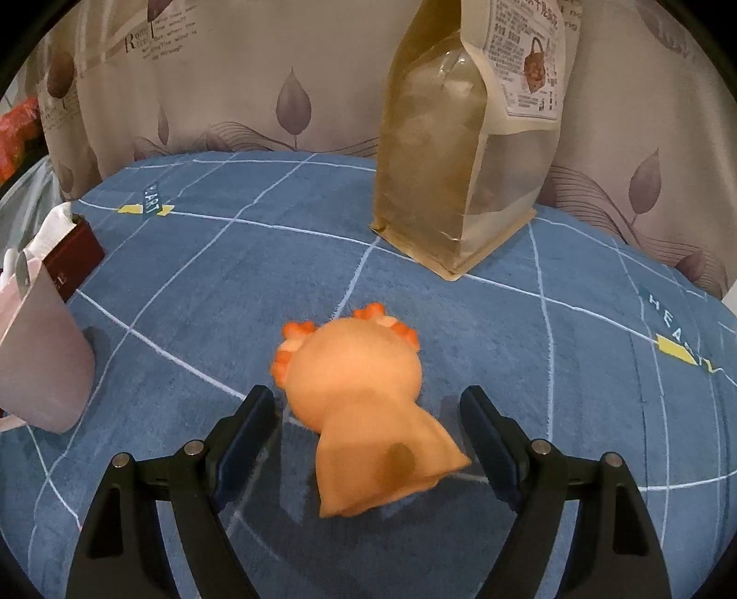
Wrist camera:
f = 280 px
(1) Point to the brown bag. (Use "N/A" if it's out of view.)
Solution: (465, 152)
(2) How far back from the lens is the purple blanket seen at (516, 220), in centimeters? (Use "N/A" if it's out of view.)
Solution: N/A
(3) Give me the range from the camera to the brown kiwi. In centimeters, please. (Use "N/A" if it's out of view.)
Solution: N/A
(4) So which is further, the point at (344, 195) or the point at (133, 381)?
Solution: the point at (344, 195)
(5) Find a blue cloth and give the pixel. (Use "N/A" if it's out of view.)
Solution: (553, 369)
